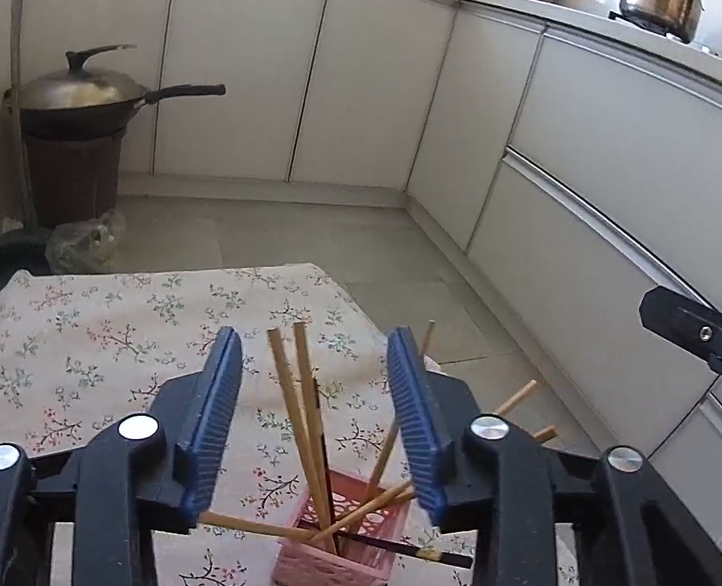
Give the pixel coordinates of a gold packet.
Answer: I don't see a gold packet.
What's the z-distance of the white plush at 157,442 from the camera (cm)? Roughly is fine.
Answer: I don't see the white plush anywhere in the frame.
